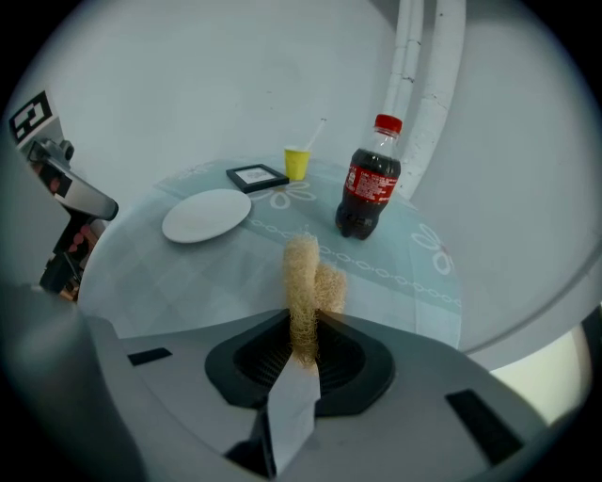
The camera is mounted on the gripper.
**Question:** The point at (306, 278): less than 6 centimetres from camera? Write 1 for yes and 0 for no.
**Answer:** 0

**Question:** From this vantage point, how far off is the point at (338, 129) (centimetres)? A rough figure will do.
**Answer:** 63

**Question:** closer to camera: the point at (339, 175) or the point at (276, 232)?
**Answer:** point at (276, 232)

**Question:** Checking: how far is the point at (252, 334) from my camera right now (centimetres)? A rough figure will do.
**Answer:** 7

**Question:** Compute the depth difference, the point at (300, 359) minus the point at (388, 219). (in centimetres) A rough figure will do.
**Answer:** -16

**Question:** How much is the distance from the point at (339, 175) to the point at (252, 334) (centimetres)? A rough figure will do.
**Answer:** 46

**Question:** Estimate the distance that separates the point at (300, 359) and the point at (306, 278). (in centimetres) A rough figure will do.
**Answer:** 7

